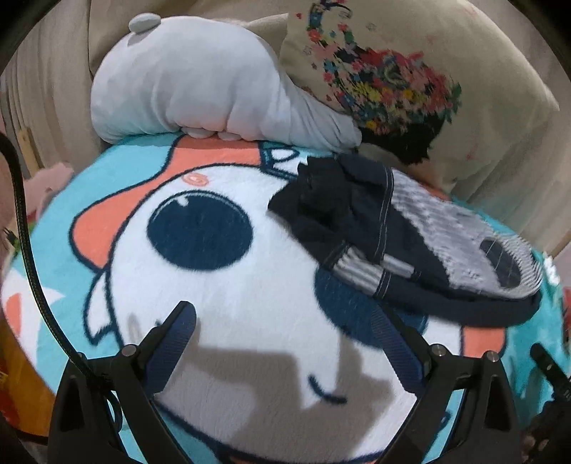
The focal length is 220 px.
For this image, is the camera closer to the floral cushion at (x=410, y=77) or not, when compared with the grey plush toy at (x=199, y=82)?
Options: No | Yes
Yes
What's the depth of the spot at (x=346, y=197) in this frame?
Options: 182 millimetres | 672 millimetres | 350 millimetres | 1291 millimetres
182 millimetres
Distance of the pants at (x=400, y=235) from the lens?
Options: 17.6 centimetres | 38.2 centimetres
17.6 centimetres
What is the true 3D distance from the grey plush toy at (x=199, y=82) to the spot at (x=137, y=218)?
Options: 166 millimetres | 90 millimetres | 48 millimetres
166 millimetres
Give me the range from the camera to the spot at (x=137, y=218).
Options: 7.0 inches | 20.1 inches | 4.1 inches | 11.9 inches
7.0 inches
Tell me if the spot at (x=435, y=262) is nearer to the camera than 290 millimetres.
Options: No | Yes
Yes
